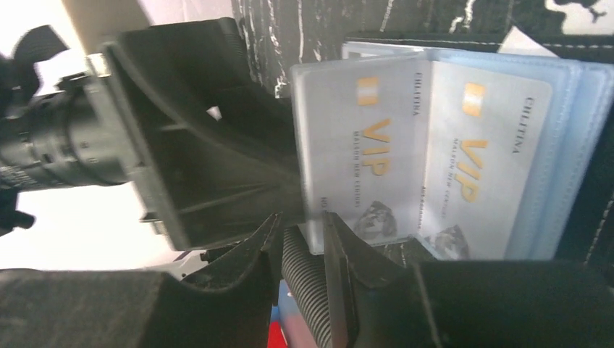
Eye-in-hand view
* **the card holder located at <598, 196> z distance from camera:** 9 centimeters
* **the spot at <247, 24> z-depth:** 47 centimeters
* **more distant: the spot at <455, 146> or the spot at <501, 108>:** the spot at <455, 146>
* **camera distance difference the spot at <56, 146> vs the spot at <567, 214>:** 7 centimeters
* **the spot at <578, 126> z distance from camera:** 8 centimeters
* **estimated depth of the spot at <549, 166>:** 9 centimeters
